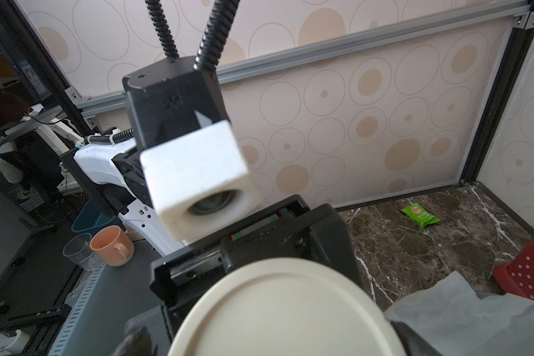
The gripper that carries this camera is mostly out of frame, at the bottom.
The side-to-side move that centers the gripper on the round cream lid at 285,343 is 0.005m right.
